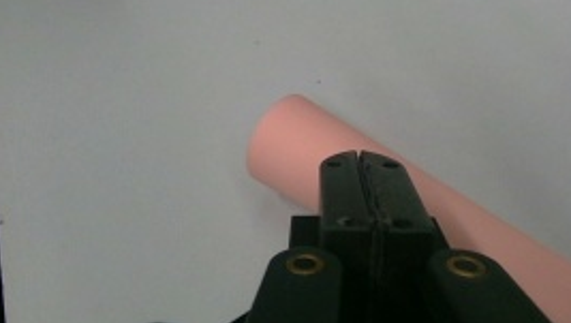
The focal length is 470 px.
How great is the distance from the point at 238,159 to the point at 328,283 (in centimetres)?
11.0

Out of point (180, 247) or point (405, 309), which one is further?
point (180, 247)

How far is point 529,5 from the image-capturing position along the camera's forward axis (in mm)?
173

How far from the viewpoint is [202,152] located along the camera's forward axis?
17.3 cm

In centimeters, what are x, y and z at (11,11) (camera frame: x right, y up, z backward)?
(-13.6, 7.5, -23.7)

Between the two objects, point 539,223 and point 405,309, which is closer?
point 405,309

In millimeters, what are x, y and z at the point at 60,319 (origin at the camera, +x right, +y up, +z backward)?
(-72, -51, -154)

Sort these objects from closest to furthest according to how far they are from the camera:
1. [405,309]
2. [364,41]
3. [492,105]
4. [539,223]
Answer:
[405,309] < [539,223] < [492,105] < [364,41]

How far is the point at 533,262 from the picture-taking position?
0.309ft

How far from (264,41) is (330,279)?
0.147 meters

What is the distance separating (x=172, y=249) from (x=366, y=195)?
9.4cm

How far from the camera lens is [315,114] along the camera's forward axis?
13.6cm

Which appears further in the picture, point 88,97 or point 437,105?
point 88,97

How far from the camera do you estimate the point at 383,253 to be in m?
0.071

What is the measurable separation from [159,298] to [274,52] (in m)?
0.102

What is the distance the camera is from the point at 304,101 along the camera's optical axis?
0.468 feet

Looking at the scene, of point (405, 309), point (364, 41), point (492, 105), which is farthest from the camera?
point (364, 41)

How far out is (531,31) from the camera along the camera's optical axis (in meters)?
0.167

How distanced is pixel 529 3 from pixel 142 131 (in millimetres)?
158

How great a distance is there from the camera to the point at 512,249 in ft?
0.315

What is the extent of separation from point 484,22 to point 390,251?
0.448 feet

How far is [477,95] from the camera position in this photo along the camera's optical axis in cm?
15.9

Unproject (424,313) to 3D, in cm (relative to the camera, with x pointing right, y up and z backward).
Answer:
(2.1, -2.3, -6.9)
